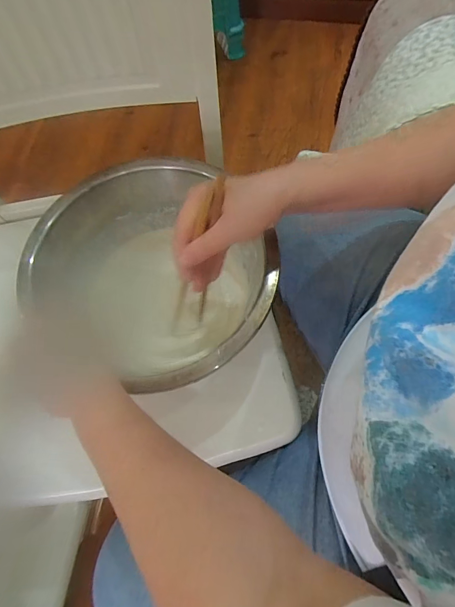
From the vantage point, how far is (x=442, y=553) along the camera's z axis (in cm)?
11.9

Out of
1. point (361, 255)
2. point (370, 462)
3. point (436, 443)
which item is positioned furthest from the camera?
point (361, 255)

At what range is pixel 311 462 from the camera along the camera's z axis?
363 mm

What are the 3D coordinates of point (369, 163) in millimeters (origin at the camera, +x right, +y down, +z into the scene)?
(121, -119, 290)

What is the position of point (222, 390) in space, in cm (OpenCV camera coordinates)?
(-0.6, 10.3, 41.2)

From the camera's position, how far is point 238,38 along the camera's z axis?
1.047m

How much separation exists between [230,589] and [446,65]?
21.42 inches

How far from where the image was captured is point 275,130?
1.042 meters

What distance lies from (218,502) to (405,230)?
1.140 feet

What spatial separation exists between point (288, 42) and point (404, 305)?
3.976 feet

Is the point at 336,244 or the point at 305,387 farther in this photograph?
the point at 305,387

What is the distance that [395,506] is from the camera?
147mm

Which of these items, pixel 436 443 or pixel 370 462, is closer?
pixel 436 443

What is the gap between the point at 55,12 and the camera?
388mm

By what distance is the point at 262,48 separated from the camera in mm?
1091

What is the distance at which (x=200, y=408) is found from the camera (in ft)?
1.328

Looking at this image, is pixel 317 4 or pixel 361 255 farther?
pixel 317 4

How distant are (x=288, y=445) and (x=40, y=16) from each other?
561mm

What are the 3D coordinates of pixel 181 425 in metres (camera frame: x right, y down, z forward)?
(-0.053, 0.139, 0.396)

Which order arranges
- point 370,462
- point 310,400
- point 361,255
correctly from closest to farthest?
point 370,462 → point 361,255 → point 310,400

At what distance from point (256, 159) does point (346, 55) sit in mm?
460

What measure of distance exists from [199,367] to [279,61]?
113.3 centimetres

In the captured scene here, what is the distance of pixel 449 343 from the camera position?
0.568 ft
